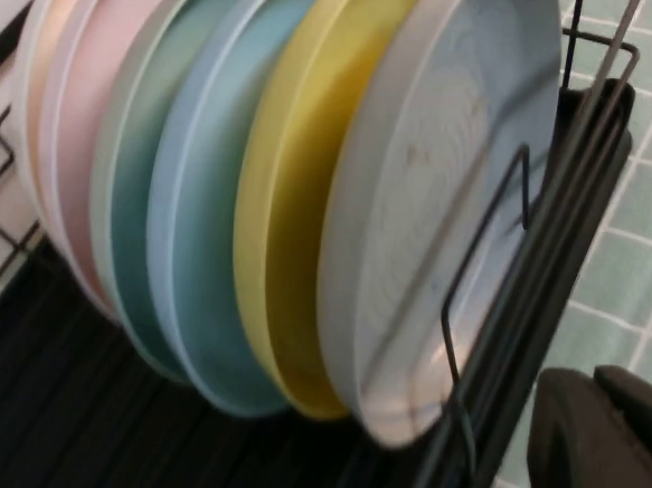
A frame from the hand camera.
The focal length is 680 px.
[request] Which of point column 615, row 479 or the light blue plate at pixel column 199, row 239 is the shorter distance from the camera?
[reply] Point column 615, row 479.
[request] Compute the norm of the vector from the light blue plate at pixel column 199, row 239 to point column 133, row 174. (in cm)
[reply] About 3.3 cm.
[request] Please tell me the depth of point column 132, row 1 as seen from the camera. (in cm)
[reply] About 26.6 cm.
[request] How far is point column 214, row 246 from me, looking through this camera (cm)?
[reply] About 24.3 cm.
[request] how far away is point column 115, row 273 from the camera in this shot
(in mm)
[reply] About 248 mm.
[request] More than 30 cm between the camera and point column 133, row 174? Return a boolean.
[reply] False
